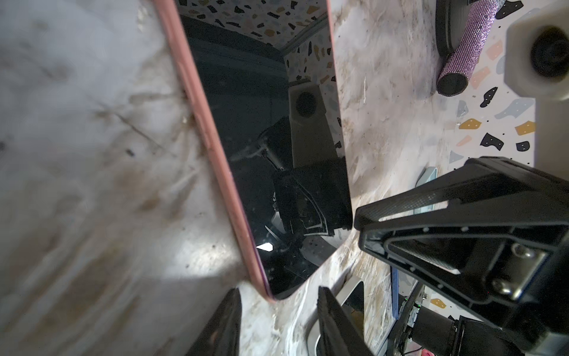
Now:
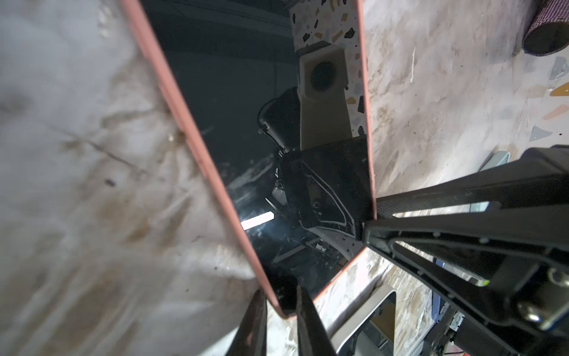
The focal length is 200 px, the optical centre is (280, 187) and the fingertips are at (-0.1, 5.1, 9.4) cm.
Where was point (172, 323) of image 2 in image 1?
[171, 301]
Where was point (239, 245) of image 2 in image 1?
[234, 226]
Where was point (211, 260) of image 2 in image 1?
[210, 238]
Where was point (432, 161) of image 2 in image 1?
[383, 168]
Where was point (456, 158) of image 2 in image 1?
[400, 168]
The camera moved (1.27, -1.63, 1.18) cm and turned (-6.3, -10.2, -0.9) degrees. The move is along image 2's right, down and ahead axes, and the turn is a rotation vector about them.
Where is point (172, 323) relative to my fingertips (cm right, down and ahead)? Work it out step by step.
In image 1: (171, 301)
Lens distortion: small
With the camera's turn undone = (171, 301) rotated by (6.3, 10.2, 0.9) degrees = (216, 265)
Disparity in y = 265 - 323 = -58 px
Pixels from centre = 265 - 187 = 78 px
Depth = (focal length × move down - pixels from centre × move ahead) / disparity = (200 × (-1.63) - 78 × 1.18) / (-58) = (-326 - 92.04) / (-58) = -418.04 / (-58) = 7.2 cm
Right of the camera ≈ -3.9 cm
Down from the camera ≈ 4.6 cm
Offset = (right, down, depth) - fingertips = (-3.9, 4.6, 7.2) - (-0.1, 5.1, 9.4) = (-3.8, -0.5, -2.2) cm
Would closing now pinch that exact spot? maybe
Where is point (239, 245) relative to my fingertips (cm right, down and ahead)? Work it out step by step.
In image 1: (234, 226)
Lens distortion: small
With the camera's turn undone = (234, 226) rotated by (6.3, 10.2, 0.9) degrees = (270, 202)
Disparity in y = 202 - 245 = -43 px
Pixels from centre = 202 - 187 = 15 px
Depth = (focal length × move down - pixels from centre × move ahead) / disparity = (200 × (-1.63) - 15 × 1.18) / (-43) = (-326 - 17.7) / (-43) = -343.7 / (-43) = 8.0 cm
Right of the camera = (x - centre x) × depth / focal length = (239 - 280) × 8.0 / 200 = -1.6 cm
Down from the camera = (y - centre y) × depth / focal length = (245 - 187) × 8.0 / 200 = 2.3 cm
Offset = (right, down, depth) - fingertips = (-1.6, 2.3, 8.0) - (-0.1, 5.1, 9.4) = (-1.5, -2.8, -1.4) cm
Would closing now pinch that exact spot? no
